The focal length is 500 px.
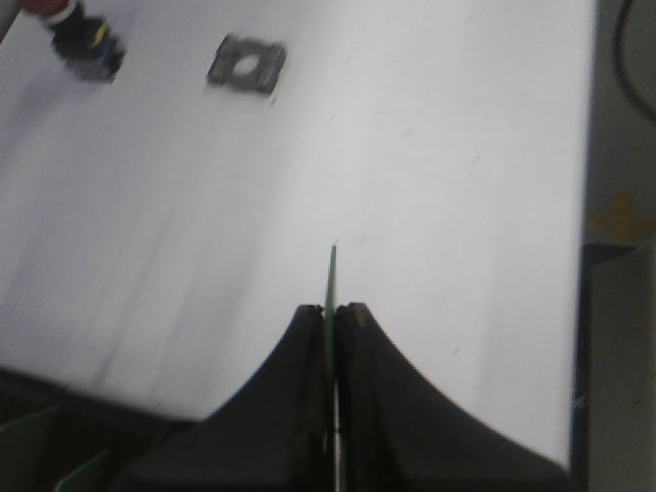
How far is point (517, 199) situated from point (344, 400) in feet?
0.795

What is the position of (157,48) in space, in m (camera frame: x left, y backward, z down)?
(0.140, -0.413, -0.142)

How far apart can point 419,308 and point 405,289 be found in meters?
0.014

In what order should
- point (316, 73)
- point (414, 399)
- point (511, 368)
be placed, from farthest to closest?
point (316, 73)
point (511, 368)
point (414, 399)

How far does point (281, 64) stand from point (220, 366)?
0.728 feet

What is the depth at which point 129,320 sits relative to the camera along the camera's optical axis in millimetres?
320

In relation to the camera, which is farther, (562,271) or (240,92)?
(240,92)

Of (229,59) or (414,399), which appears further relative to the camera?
(229,59)

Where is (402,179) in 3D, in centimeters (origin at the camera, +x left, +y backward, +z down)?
(-4.8, -32.8, -2.8)

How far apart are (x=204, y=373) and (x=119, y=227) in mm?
123

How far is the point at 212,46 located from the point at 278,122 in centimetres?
9.7

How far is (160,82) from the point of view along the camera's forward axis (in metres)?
0.397

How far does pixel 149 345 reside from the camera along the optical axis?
12.23 inches

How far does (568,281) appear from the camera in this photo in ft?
0.935

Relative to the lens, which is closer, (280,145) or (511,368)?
(511,368)

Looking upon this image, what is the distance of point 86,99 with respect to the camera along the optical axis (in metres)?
0.402

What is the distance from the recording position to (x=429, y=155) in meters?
0.332

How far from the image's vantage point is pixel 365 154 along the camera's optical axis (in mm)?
341

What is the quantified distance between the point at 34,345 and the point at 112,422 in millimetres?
98

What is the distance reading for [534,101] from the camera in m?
0.334

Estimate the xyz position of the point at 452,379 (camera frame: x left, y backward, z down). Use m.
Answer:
(-0.067, -0.274, 0.085)

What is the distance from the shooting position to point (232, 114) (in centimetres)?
37.3

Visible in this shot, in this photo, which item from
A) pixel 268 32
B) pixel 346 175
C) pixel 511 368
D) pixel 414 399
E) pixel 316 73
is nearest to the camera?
pixel 414 399
